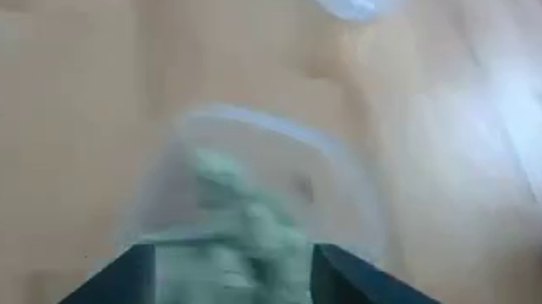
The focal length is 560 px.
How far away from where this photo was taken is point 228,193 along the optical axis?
216mm

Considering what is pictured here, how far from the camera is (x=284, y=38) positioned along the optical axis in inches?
12.59

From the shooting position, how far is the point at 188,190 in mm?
223

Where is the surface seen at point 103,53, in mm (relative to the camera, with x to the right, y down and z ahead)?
(-81, -48, 264)

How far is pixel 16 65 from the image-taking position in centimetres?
24.2

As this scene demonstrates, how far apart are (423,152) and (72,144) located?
0.187 meters

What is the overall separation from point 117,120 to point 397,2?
0.698ft

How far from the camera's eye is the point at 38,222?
0.211 metres

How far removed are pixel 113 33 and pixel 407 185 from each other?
0.169 meters

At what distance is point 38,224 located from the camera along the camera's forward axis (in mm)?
210

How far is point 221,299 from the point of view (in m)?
0.183

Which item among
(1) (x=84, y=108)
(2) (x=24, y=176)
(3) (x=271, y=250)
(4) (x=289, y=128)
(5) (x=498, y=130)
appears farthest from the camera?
(5) (x=498, y=130)

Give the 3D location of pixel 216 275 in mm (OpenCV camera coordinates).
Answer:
(-19, 42, 186)

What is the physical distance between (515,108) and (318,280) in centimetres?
30.5

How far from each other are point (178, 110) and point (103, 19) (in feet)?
0.202

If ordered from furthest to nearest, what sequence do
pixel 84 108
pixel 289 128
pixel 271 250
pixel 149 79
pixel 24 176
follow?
1. pixel 289 128
2. pixel 149 79
3. pixel 84 108
4. pixel 24 176
5. pixel 271 250

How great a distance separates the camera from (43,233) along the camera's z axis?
0.210m

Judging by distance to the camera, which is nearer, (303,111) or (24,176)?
(24,176)

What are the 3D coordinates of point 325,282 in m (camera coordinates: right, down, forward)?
(0.009, 0.023, 0.099)

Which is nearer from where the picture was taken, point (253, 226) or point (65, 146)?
point (253, 226)

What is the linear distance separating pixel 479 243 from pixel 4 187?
233mm

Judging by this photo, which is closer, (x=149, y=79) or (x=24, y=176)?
(x=24, y=176)

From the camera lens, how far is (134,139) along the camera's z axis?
0.248m
